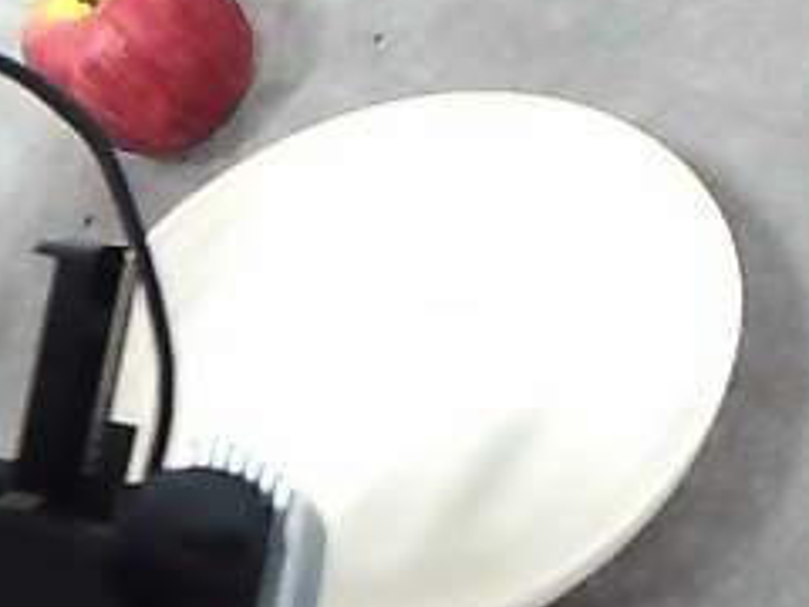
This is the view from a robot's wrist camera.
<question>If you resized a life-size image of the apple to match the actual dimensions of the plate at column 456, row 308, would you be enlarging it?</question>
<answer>yes</answer>
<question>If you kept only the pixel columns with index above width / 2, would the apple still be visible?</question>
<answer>no</answer>
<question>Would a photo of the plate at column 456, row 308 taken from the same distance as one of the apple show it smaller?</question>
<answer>no</answer>
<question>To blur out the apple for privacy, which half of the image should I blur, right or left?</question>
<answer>left</answer>
